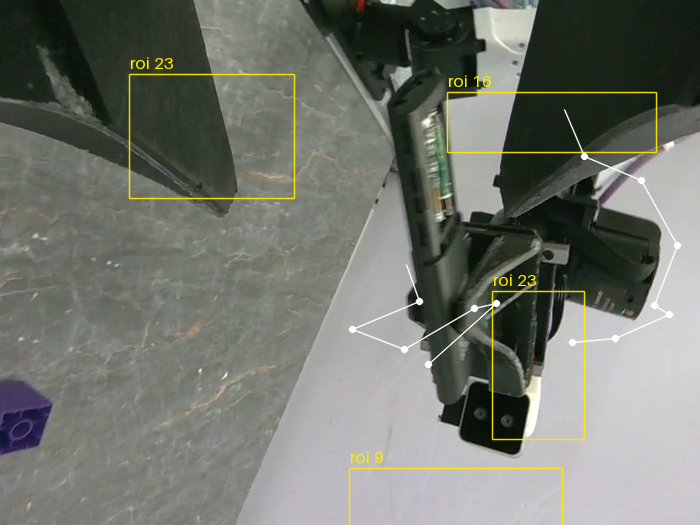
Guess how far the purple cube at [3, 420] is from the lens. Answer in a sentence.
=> The depth is 300 millimetres.
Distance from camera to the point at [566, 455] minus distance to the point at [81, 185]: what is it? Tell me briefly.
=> Around 297 millimetres, I think.
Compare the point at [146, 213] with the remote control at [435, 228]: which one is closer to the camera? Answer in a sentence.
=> The remote control at [435, 228] sits closer.
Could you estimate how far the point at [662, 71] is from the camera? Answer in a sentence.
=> The camera is 66 millimetres from the point at [662, 71].
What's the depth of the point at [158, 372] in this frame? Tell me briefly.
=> Close to 457 millimetres.
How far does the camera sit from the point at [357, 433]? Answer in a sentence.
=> It's roughly 740 millimetres from the lens.
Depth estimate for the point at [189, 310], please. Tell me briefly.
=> Close to 467 millimetres.
